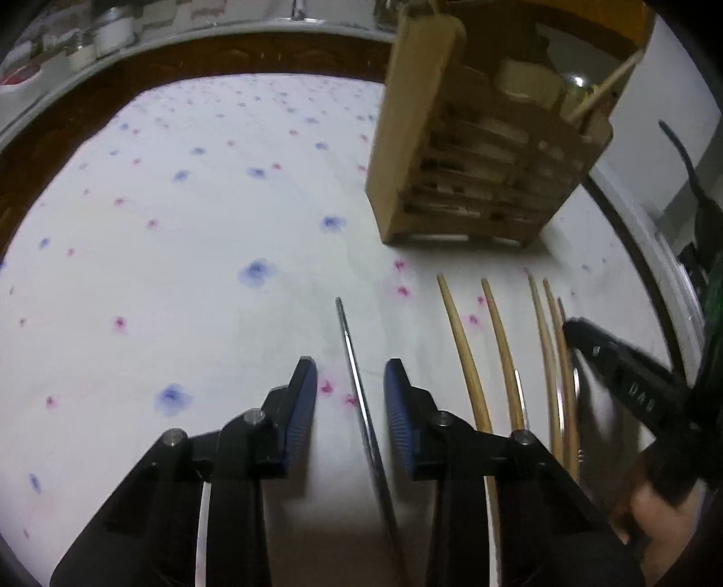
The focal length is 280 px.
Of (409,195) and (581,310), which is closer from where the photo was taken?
(409,195)

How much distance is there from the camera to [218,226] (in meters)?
0.16

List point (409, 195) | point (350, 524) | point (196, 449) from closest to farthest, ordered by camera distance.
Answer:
point (196, 449)
point (350, 524)
point (409, 195)

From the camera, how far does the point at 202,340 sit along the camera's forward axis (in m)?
0.12

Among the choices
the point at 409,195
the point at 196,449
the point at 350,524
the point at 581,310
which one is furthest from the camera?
the point at 581,310

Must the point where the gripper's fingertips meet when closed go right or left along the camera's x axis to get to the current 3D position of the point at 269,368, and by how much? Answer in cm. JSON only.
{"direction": "left", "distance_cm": 3.5}

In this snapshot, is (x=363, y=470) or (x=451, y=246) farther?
(x=451, y=246)

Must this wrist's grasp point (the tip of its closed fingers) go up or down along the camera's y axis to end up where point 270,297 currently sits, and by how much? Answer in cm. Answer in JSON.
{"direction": "up", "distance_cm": 3.5}

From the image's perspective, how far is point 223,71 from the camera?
0.76 metres

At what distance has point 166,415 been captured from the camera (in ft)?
0.32

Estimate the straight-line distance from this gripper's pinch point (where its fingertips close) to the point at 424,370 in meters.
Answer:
0.04

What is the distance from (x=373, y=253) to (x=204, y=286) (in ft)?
0.33

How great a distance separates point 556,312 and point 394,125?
178 millimetres

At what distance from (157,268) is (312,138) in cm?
17.7

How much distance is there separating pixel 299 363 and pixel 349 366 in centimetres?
2.4

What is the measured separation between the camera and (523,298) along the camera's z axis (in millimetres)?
173

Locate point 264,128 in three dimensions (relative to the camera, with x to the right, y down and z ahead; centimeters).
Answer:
(-8.2, -16.4, 22.8)

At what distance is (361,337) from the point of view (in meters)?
0.14

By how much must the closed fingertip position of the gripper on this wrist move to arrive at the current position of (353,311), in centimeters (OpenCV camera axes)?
(0.3, -2.7, 1.3)

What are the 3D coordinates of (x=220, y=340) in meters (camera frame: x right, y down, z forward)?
(-0.061, 0.021, 0.123)

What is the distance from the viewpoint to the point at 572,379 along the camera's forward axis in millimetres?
145

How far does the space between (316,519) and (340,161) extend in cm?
24.1

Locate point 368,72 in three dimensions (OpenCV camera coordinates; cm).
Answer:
(8.5, -90.7, 85.4)

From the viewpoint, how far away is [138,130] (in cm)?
21.0

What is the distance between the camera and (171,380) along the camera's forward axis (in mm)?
107

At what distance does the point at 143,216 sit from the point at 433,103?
190mm

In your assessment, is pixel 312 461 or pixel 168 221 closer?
pixel 312 461
